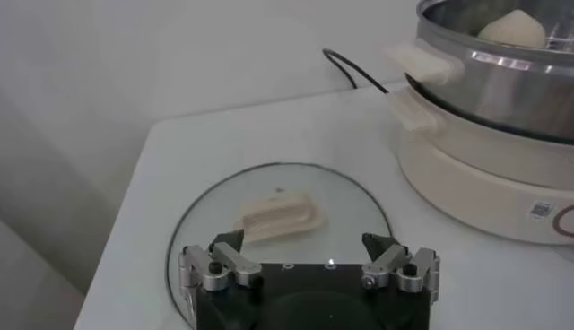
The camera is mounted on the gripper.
[request] What's the actual width across the cream handle (centimeters)? Don't use digits.
[reply] Five centimetres.
[request] Give an estimate of the overall length of the cream handle. Give it in centimeters. Don't use digits.
[reply] Ten centimetres.
